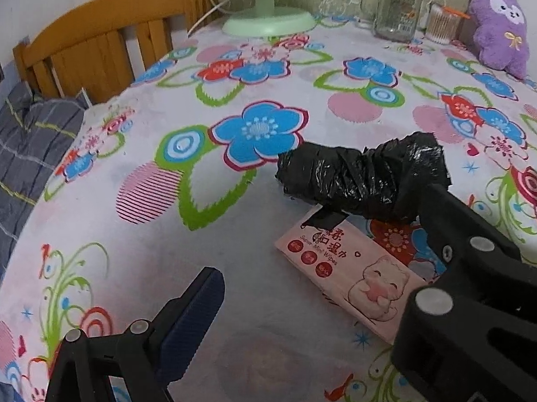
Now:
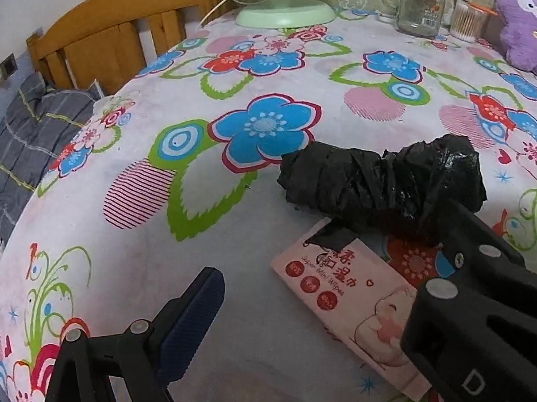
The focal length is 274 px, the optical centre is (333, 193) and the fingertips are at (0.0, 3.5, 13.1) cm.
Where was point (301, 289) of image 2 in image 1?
[302, 261]
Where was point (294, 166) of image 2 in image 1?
[289, 163]
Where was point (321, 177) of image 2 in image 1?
[313, 172]
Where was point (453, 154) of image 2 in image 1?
[420, 148]
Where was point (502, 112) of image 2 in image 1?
[472, 110]
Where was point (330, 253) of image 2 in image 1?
[324, 232]
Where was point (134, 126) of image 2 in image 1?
[137, 132]
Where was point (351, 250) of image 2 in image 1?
[341, 228]
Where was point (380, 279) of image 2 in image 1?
[366, 251]
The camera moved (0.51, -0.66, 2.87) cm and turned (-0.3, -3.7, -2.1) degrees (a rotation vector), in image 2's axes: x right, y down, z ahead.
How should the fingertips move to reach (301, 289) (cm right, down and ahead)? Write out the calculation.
Same point in image 1: (302, 261)
Lens distortion: small
Without the rotation = (302, 261) rotated by (0.3, 3.7, 2.1) degrees = (317, 258)
Disparity in y = 258 - 289 = -31 px
Pixels from centre = 258 - 193 = 65 px
Depth = (focal length · move down - pixels from centre · move ahead) / disparity = (274 · (-0.66) - 65 · 2.87) / (-31) = (-180.84 - 186.55) / (-31) = -367.39 / (-31) = 11.9 cm
Right of the camera ≈ -1.5 cm
Down from the camera ≈ 4.4 cm
From the fingertips = (right, down, depth) - fingertips = (-1.5, 4.4, 11.9) - (0.0, 3.5, 13.1) = (-1.5, 0.9, -1.2) cm
Would closing now pinch that exact spot? yes
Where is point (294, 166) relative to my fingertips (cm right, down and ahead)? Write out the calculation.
Same point in image 1: (289, 163)
Lens distortion: small
Without the rotation = (289, 163) rotated by (0.3, 3.7, 2.1) degrees = (308, 161)
Disparity in x = 308 - 294 = 14 px
Pixels from centre = 308 - 333 = -25 px
Depth = (focal length · move right - pixels from centre · move ahead) / disparity = (274 · 0.51 - (-25) · 2.87) / 14 = (139.74 - (-71.75)) / 14 = 211.49 / 14 = 15.1 cm
Right of the camera = (x - centre x) · depth / focal length = (294 - 333) · 15.1 / 274 = -2.1 cm
Down from the camera = (y - centre y) · depth / focal length = (166 - 193) · 15.1 / 274 = -1.5 cm
From the fingertips = (right, down, depth) - fingertips = (-2.1, -1.5, 15.1) - (0.0, 3.5, 13.1) = (-2.1, -5.0, 2.0) cm
Would closing now pinch that exact spot? no
